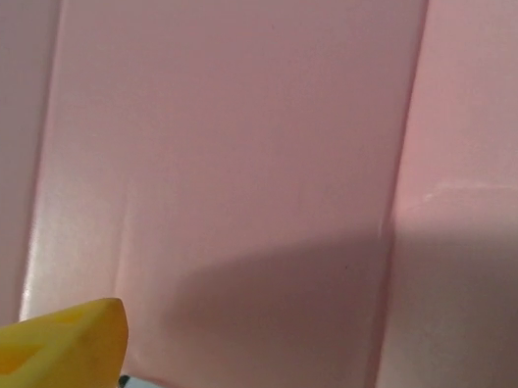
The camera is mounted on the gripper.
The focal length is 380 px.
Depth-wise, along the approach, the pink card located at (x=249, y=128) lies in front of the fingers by 2.3cm.
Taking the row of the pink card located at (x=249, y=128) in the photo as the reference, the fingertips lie below it.
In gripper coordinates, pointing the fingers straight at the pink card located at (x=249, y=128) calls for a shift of 0.6cm to the left and 3.9cm up.
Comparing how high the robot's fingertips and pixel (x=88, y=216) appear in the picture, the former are lower.
